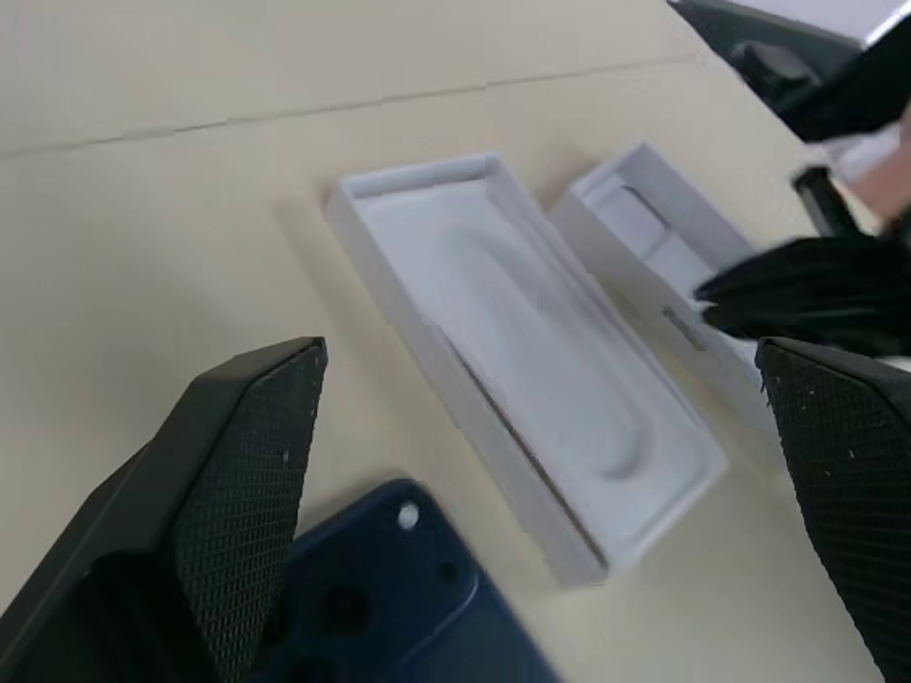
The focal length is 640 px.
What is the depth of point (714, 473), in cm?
27.3
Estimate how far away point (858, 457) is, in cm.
7.6
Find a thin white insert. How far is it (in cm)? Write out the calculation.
Location: (533, 348)
Edges: (418, 184), (676, 517)
Apparent span = √((676 − 418)² + (517 − 184)²) = 421 px
Physical span ≈ 17.9 cm
Depth = focal length × physical span / apparent span = 640 × 17.9 / 421 = 27.2 cm
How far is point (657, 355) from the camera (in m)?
0.31
